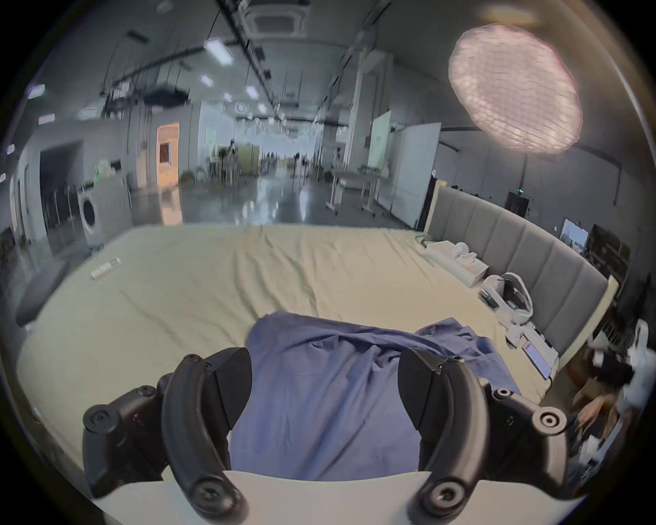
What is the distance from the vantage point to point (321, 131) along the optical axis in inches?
230.81

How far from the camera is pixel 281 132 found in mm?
5673

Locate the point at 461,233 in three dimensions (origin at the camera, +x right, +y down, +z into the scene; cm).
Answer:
(74.3, -16.8, 91.5)

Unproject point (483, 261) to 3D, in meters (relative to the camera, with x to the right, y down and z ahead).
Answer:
(0.779, -0.009, 0.771)

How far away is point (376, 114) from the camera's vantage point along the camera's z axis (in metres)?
4.677

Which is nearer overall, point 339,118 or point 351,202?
point 351,202

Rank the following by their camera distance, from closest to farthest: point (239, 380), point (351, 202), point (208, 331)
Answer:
point (239, 380) → point (208, 331) → point (351, 202)

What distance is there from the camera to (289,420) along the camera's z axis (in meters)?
0.231

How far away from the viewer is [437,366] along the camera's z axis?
0.069m

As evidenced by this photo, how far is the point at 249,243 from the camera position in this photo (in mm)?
747

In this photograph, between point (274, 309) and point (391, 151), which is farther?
point (391, 151)

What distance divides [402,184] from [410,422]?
362.8 centimetres

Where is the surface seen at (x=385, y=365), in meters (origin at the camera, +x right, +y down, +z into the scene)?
(0.118, 0.209, 0.352)

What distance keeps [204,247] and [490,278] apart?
116.4 centimetres

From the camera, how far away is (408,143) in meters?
2.860

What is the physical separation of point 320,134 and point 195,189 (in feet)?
14.885

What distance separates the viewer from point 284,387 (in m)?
0.284

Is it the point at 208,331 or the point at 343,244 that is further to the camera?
the point at 343,244

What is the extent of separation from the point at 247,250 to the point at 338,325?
0.470m

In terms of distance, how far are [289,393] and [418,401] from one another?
0.912 feet

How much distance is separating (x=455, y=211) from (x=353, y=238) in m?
0.638

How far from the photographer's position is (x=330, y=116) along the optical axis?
5.671m

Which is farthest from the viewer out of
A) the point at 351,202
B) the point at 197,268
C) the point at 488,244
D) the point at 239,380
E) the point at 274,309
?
the point at 351,202
